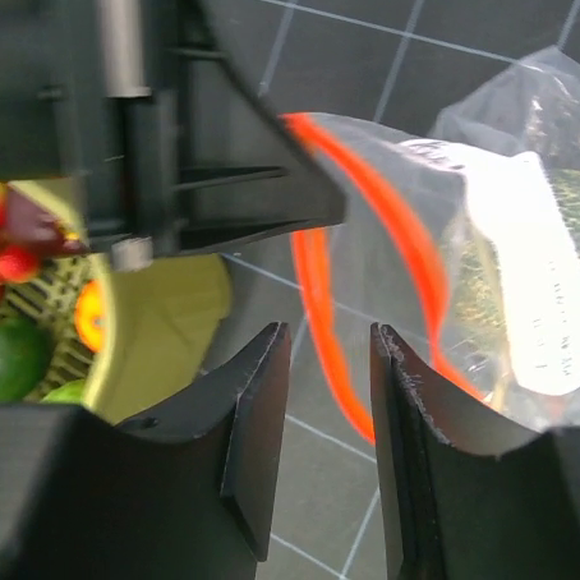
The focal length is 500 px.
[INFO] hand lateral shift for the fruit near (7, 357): left 289mm
